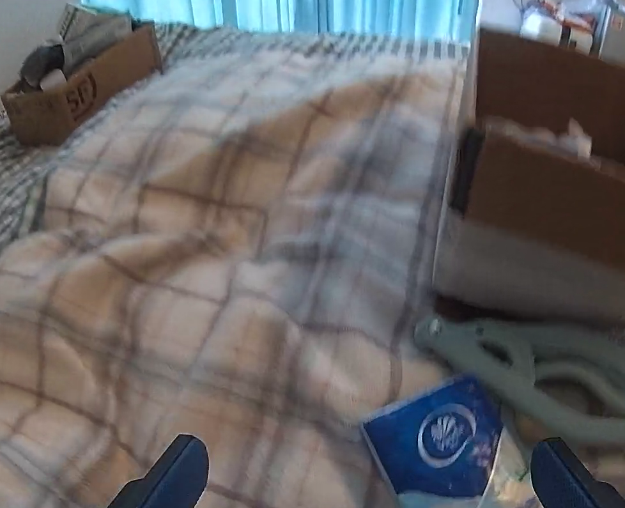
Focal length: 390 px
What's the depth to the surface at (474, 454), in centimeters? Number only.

12.1

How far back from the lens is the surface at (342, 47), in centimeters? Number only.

49.1

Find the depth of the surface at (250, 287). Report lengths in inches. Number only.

7.7

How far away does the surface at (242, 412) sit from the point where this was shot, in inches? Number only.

6.3

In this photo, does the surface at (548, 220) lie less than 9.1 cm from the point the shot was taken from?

nope

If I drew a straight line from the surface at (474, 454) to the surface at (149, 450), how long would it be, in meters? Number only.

0.141

